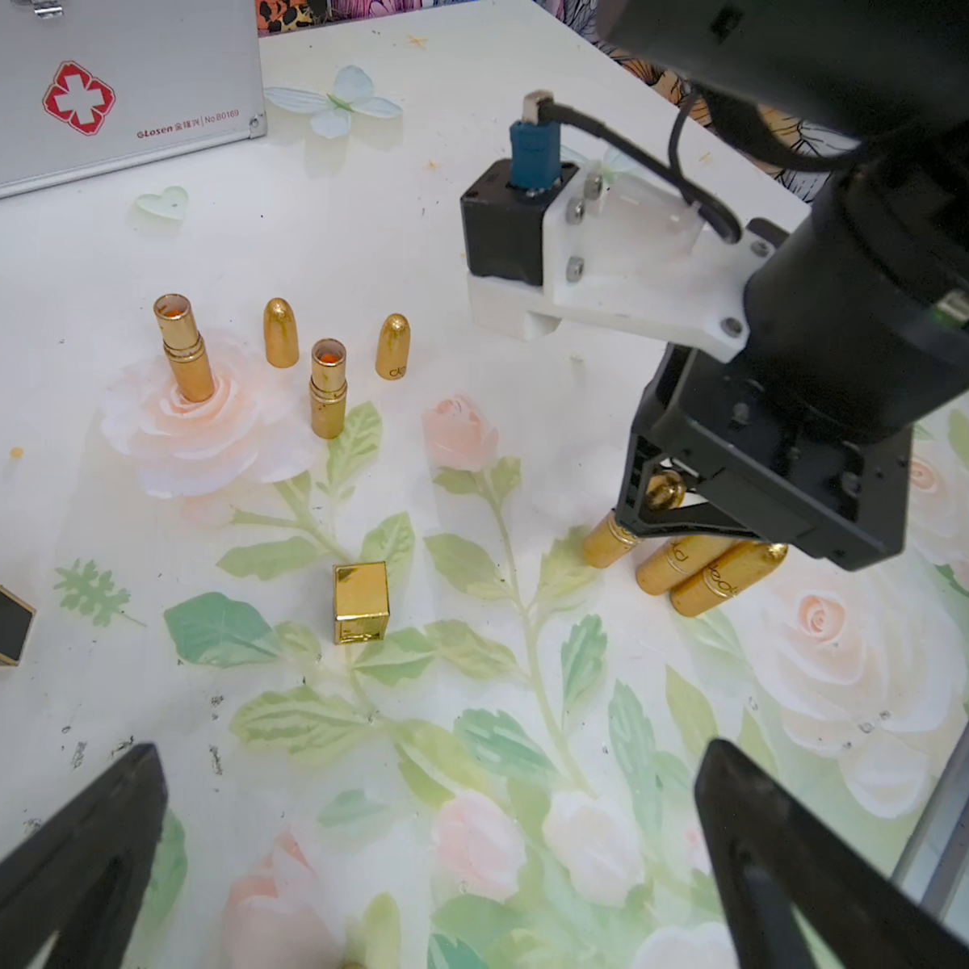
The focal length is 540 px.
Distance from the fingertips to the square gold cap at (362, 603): 140 mm.
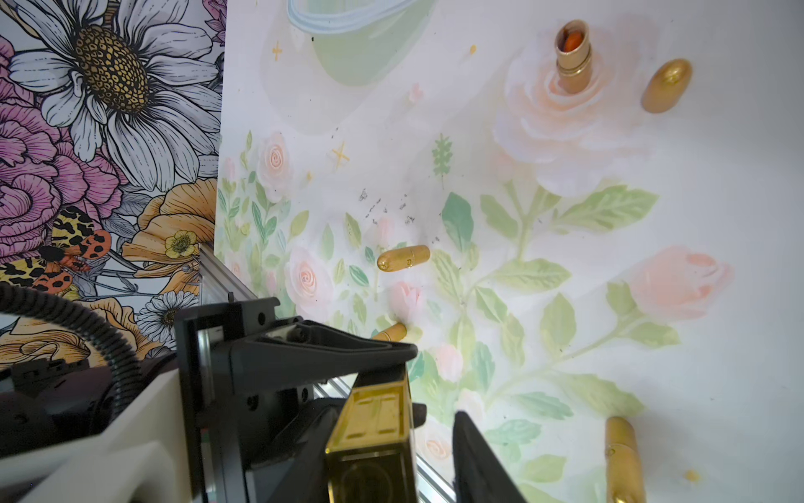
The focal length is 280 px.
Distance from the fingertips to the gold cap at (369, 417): 13 mm.
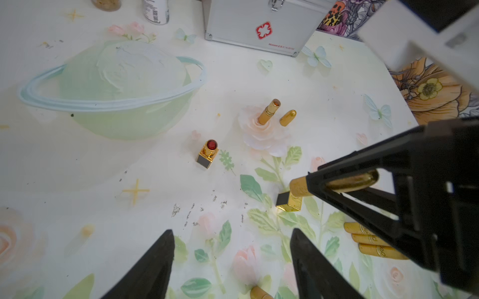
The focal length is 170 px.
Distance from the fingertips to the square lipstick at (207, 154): 153 mm.
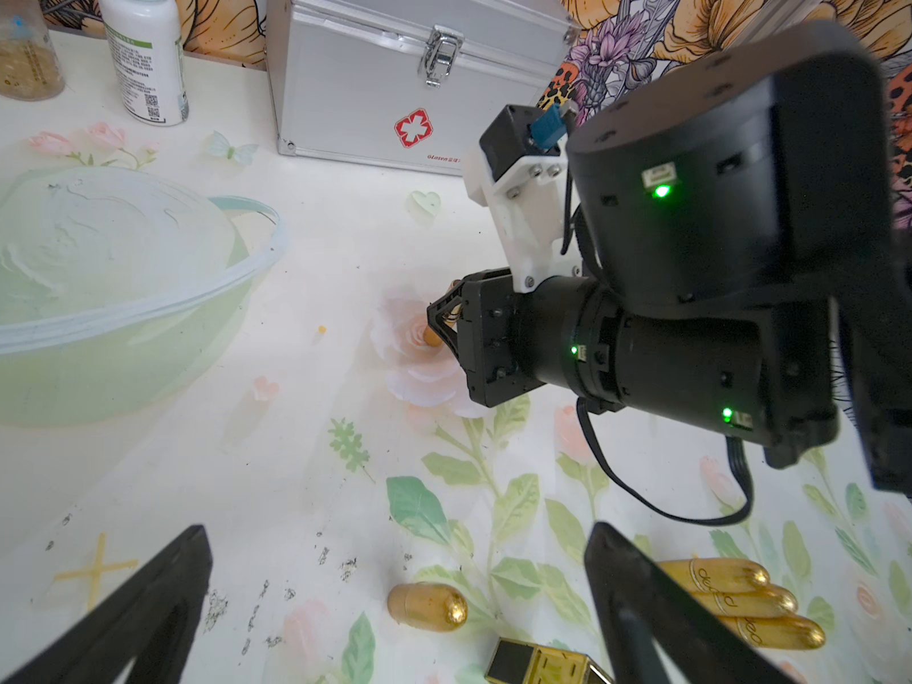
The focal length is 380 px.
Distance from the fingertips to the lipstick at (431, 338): 234 mm.
